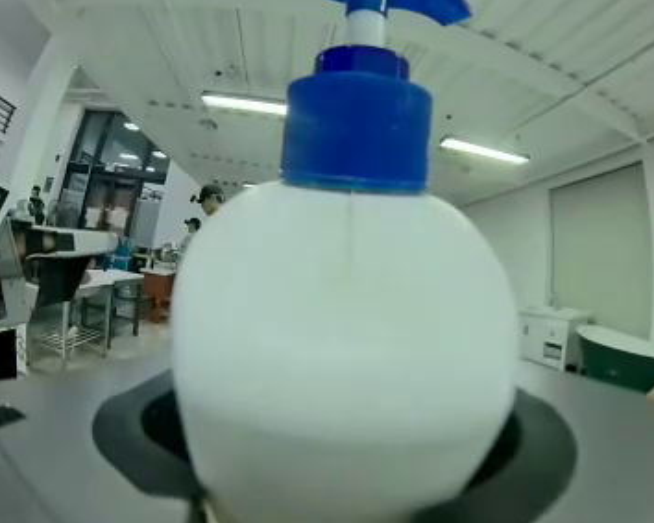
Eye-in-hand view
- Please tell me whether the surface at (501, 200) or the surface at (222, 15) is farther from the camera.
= surface at (501, 200)
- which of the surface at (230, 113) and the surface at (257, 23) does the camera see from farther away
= surface at (230, 113)
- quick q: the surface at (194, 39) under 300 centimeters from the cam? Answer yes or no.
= Yes
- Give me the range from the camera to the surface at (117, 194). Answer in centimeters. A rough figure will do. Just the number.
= 656
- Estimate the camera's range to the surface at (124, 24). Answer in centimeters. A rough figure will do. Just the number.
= 144
